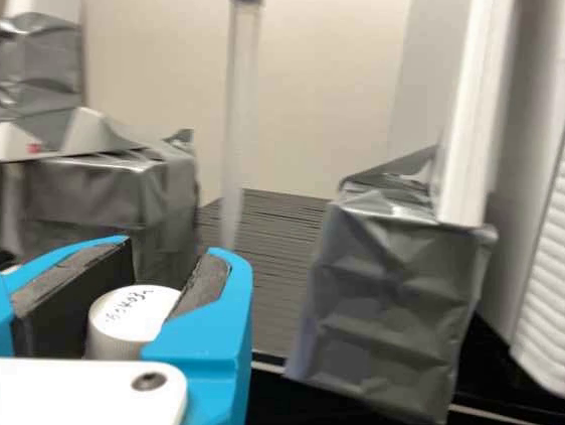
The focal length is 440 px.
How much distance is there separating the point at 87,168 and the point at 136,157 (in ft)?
0.12

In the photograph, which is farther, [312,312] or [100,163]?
[100,163]

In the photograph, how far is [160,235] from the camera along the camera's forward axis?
1.016 ft

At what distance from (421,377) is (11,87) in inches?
11.66

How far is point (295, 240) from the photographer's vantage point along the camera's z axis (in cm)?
52.6

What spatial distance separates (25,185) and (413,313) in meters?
0.26

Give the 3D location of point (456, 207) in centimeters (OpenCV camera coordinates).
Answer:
(8.2, -0.2, 20.6)

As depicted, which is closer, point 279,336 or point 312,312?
point 312,312

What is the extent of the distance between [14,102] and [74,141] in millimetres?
46

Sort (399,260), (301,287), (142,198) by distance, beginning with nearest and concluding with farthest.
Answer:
(399,260), (142,198), (301,287)

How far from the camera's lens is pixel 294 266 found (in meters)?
0.44

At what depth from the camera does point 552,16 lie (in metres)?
0.23

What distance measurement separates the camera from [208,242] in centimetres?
49.2

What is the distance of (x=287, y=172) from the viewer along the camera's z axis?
0.82 metres

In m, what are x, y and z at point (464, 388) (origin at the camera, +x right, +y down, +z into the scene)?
(0.115, 0.111, 0.274)

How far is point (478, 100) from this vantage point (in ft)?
0.68

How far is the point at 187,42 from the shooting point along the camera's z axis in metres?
0.82

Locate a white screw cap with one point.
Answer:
(126,313)
